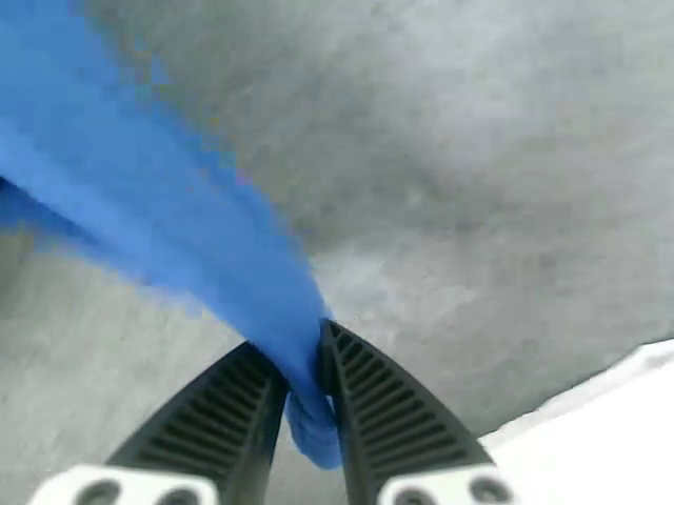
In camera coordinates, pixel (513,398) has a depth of 29 centimeters.
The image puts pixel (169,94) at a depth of 24 centimeters.
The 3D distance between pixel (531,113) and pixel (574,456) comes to 21 centimeters.
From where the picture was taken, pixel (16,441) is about 26 centimeters away.
